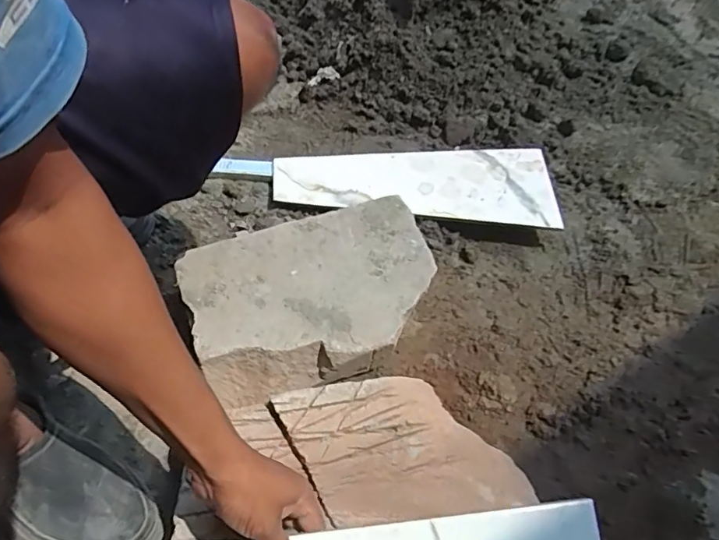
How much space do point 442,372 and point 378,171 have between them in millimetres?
302

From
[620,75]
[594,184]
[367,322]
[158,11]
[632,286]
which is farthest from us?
[620,75]

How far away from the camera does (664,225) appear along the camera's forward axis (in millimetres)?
791

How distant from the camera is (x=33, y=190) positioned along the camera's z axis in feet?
0.99

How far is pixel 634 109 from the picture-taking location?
0.94m

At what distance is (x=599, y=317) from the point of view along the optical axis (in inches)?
28.38

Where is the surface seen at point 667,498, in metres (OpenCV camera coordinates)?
(0.336, 0.251, 0.583)

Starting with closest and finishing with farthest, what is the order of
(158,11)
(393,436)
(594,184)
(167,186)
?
(158,11) < (167,186) < (393,436) < (594,184)

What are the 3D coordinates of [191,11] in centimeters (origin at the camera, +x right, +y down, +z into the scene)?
(-13.2, -20.1, 40.0)

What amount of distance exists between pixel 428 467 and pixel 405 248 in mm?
257

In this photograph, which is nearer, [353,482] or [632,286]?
[353,482]

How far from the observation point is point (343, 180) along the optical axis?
2.467 feet

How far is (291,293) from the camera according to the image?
590 millimetres

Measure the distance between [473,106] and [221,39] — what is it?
554 millimetres

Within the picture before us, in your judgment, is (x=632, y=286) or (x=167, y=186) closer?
(x=167, y=186)

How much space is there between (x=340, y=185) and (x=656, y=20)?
2.616ft

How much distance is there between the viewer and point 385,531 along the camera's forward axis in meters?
0.44

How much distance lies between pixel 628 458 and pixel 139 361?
54.9 cm

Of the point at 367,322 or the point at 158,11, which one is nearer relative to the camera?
the point at 158,11

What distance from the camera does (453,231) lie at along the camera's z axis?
29.37 inches

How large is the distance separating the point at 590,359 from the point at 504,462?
218 mm

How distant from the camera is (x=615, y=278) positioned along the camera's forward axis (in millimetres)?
744

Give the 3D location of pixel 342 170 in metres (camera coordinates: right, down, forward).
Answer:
(-0.027, -0.146, 0.765)
